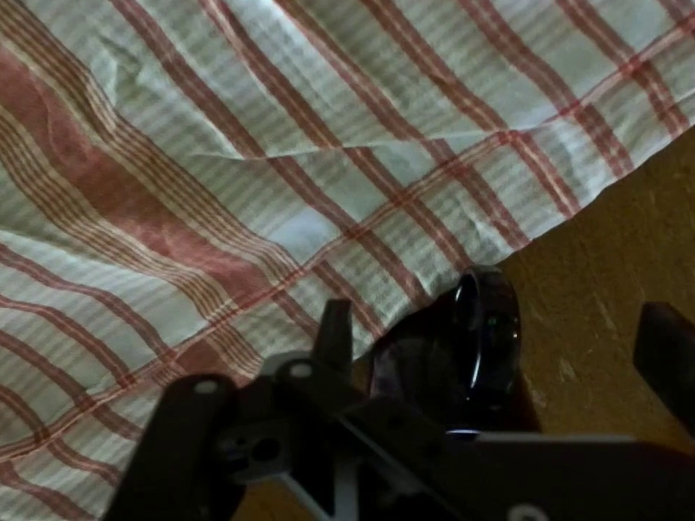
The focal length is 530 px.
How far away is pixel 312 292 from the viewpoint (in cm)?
27.9

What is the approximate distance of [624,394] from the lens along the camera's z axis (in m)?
0.291

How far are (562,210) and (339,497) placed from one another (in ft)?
0.616

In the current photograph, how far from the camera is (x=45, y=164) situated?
250 mm

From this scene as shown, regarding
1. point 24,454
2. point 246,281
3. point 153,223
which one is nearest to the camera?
point 153,223

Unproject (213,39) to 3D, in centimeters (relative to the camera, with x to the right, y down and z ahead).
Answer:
(-5.5, -9.2, 22.7)

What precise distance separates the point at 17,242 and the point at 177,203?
0.075 meters

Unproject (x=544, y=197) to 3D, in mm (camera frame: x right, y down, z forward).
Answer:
(92, -29, 242)

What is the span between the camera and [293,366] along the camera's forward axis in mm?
116

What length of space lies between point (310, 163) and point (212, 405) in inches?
6.19

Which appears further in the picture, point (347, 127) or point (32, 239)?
point (32, 239)

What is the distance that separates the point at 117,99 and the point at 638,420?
1.051 feet

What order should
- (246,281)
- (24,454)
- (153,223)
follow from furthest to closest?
(24,454), (246,281), (153,223)

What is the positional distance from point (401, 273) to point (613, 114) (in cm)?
12.2

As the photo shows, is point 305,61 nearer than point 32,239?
Yes

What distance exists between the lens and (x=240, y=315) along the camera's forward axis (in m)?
0.286

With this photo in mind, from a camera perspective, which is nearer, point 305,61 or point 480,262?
point 305,61

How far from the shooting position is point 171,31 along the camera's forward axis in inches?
9.01

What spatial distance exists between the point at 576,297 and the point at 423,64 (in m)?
0.143

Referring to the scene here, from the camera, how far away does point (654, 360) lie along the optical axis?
142mm

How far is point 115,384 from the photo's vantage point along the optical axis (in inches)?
11.92

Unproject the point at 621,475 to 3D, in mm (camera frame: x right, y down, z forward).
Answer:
(45, 35, 83)

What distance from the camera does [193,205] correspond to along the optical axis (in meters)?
0.251
